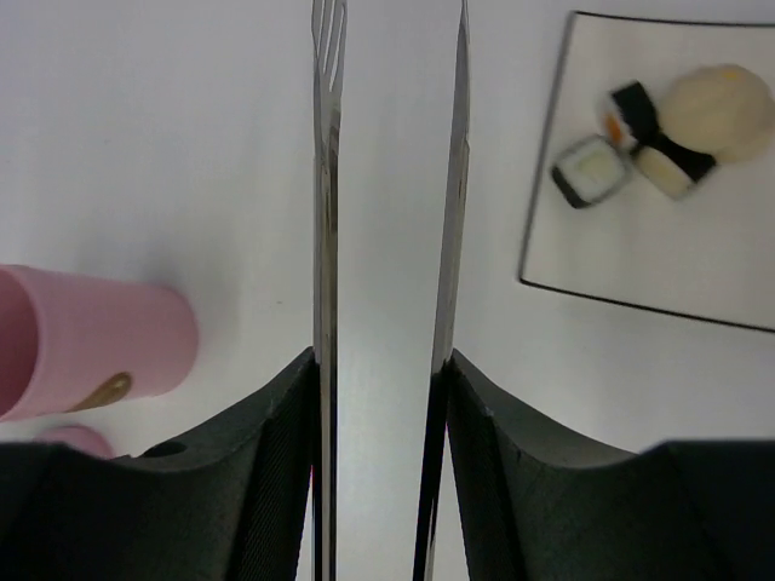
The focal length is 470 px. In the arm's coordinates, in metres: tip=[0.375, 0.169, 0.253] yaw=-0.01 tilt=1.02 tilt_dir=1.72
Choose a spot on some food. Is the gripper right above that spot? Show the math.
Food: pixel (590, 170)
Where the gripper would land: (456, 355)
Offset right in the picture ≈ 0.107 m
Offset up in the picture ≈ 0.138 m
Picture right, in the arm's axes = (cos(yaw), sin(yaw)) = (cos(-0.01), sin(-0.01)) = (1.000, -0.010)
Picture up, in the arm's axes = (-sin(yaw), cos(yaw)) = (0.010, 1.000)
Move = offset right * picture right + offset up * picture up = 0.107 * (1.000, -0.010) + 0.138 * (0.010, 1.000) = (0.108, 0.137) m
New position = tip + move = (0.375, 0.169) + (0.108, 0.137) = (0.483, 0.306) m
Distance to move = sqrt(0.108^2 + 0.137^2) = 0.174 m
Lined up (within 0.02 m)? 0.174 >= 0.02, so no
